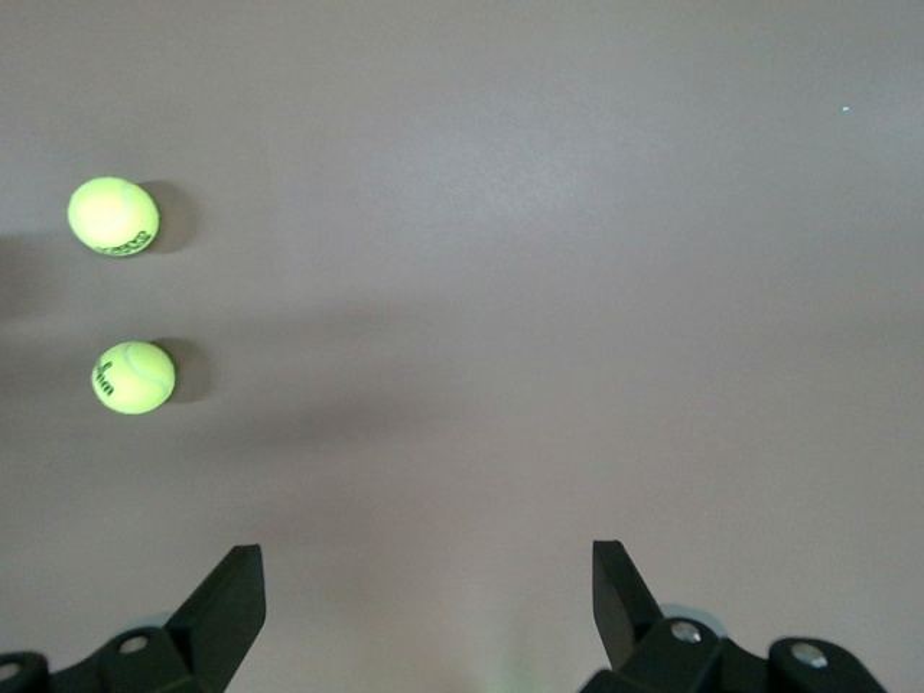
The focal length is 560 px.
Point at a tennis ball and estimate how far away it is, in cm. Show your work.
Pixel: (113, 217)
Edge pixels: (113, 178), (113, 254)
Size in pixels = 254 − 178 = 76 px
Real size ≈ 6.5 cm
Distance = focal length × real size / size in pixels = 560 × 6.5 / 76 = 47.9 cm
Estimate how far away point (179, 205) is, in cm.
53.1
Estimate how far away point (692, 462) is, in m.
0.633
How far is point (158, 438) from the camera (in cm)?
57.2
